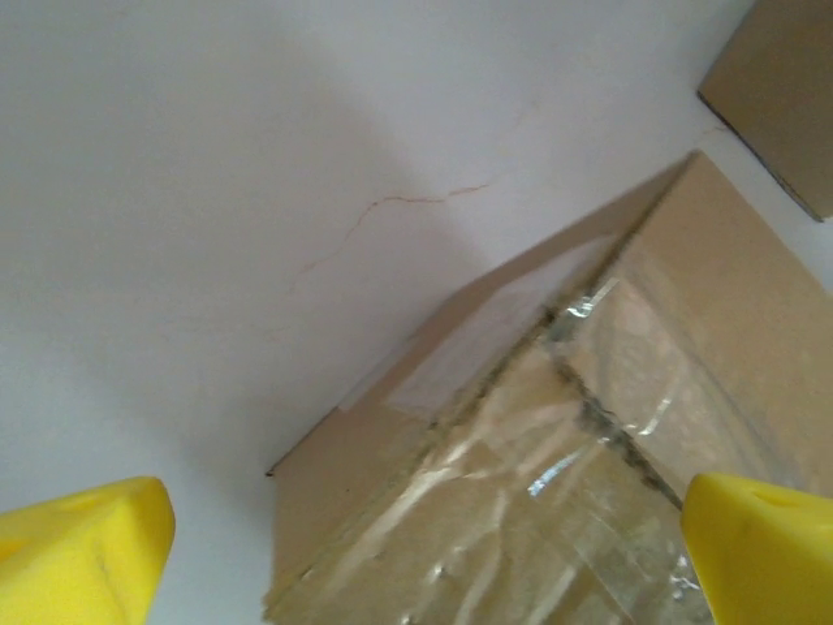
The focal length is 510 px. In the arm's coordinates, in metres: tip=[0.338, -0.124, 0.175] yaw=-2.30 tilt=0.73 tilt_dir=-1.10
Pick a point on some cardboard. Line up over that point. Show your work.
Cardboard: pixel (768, 85)
Where the gripper would land: (322, 458)
Gap right in the picture ≈ 0.262 m
Gap up in the picture ≈ 0.220 m
Picture right, in the arm's axes = (cos(yaw), sin(yaw)) = (cos(-2.30), sin(-2.30)) = (-0.666, -0.746)
Picture up, in the arm's axes = (-sin(yaw), cos(yaw)) = (0.746, -0.666)
Move = gap right × picture right + gap up × picture up = 0.262 × (-0.666, -0.746) + 0.220 × (0.746, -0.666) = (-0.010, -0.342) m
Goal = tip + move = (0.338, -0.124) + (-0.010, -0.342) = (0.328, -0.466) m
Distance to move = √((-0.010)² + (-0.342)²) = 0.342 m
Lined up already (within 0.02 m)? 0.342 ≥ 0.02, so no
